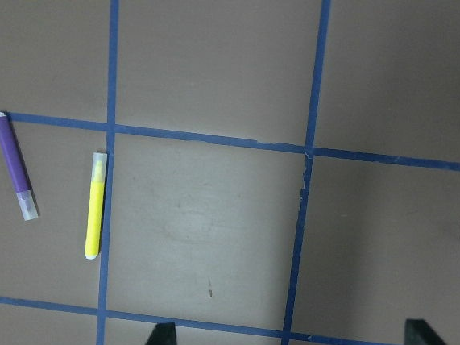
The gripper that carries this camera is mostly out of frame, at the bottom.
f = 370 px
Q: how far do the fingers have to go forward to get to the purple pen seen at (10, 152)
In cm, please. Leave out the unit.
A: 29.7
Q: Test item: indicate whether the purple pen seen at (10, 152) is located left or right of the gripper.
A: left
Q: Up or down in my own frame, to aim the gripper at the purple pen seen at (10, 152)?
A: up
